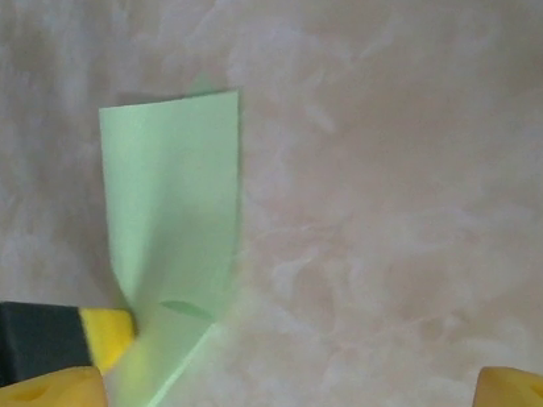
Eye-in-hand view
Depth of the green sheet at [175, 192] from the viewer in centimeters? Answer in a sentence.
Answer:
From the lens, the green sheet at [175, 192] is about 25.9 cm away.
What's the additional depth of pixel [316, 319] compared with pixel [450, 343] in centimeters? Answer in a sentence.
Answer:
The front-to-back separation from pixel [450, 343] back to pixel [316, 319] is 3.6 cm.
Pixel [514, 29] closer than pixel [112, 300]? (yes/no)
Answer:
Yes
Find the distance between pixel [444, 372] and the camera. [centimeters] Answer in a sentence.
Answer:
In this image, the depth of pixel [444, 372] is roughly 16.5 cm.
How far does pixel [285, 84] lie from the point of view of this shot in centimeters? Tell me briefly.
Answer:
Judging by eye, pixel [285, 84] is 21.0 cm from the camera.
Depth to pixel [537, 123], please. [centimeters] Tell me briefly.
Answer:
Pixel [537, 123] lies at roughly 14.6 cm from the camera.
